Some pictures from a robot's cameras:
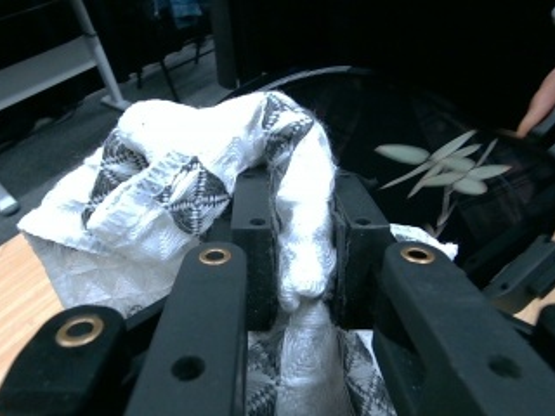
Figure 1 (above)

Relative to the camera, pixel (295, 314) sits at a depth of 0.3 ft.
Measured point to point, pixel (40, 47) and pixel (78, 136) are 1.4 ft apart.
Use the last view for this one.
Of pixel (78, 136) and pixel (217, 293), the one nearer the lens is pixel (217, 293).
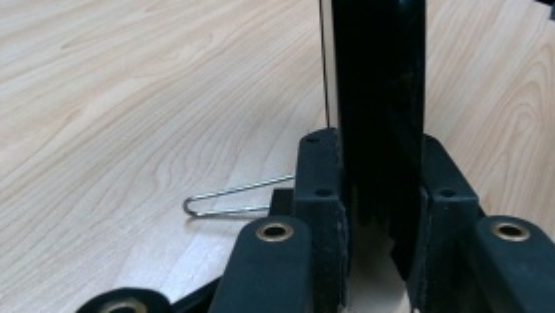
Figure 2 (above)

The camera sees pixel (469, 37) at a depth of 1.2 ft.
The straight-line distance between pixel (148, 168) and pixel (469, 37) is 1.0 ft.
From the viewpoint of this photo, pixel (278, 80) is 1.0 ft away.
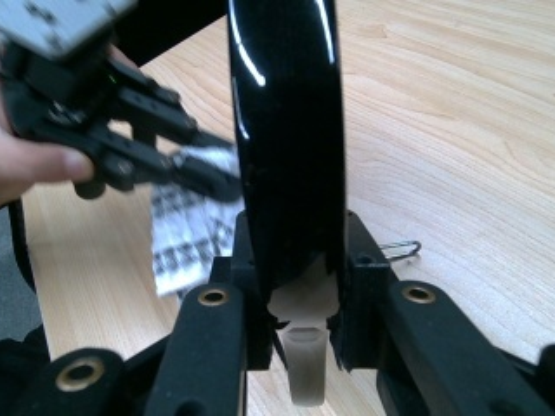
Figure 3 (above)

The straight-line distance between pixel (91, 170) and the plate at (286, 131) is 0.6 ft.
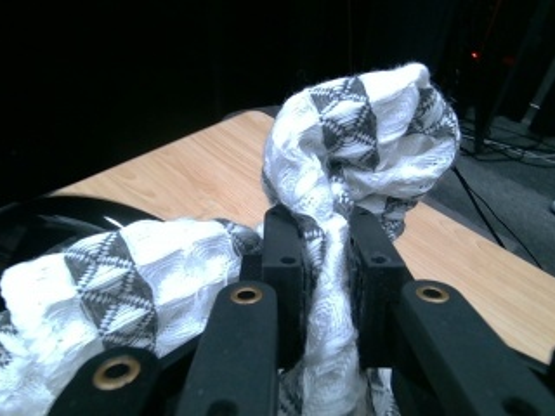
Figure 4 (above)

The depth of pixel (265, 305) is 0.2 ft.
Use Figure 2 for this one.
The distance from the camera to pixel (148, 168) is 0.8 ft.
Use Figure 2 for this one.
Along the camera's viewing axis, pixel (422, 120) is 0.3 ft out.
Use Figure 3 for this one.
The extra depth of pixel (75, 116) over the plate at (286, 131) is 0.5 ft.
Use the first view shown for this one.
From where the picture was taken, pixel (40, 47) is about 5.7 ft away.
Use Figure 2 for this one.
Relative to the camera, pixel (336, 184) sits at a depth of 0.3 ft.
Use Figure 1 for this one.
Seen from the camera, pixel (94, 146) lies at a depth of 5.9 ft.
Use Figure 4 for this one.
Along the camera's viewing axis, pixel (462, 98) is 6.0 ft out.
